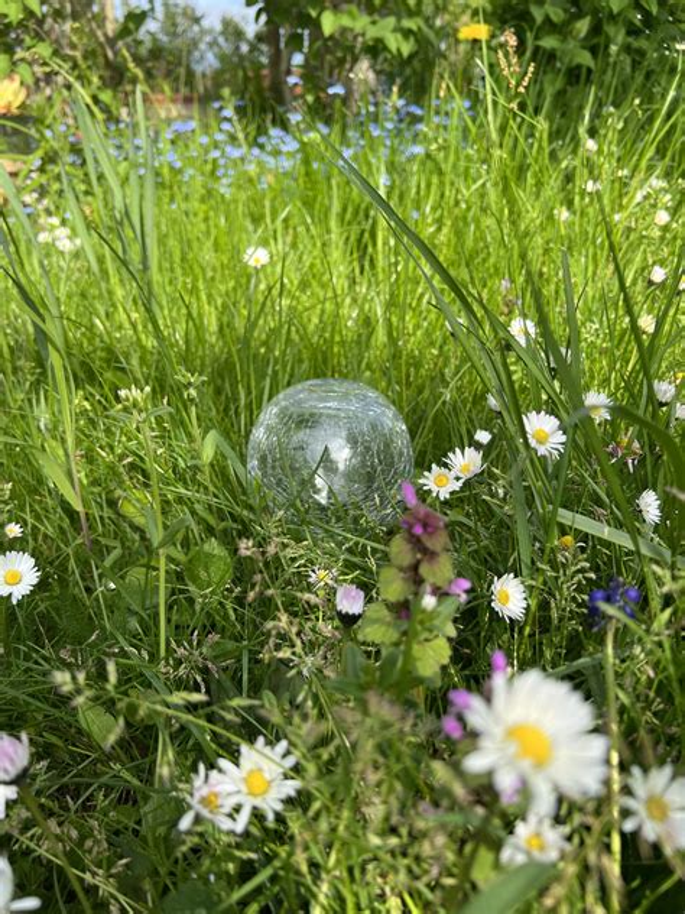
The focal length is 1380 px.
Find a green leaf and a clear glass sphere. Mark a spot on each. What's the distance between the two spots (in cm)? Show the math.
Green leaf: at (616, 535), depth ≈ 53.4 cm
Clear glass sphere: at (331, 449), depth ≈ 68.8 cm
Difference across the image ≈ 11.6 cm
Depth difference = 68.8 − 53.4 = 15.4 cm
Straight-line distance = √(difference across the image² + depth difference²) = √(11.6² + 15.4²) = 19.3 cm
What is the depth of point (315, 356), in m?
0.855
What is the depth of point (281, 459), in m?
0.680
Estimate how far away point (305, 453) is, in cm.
68.9
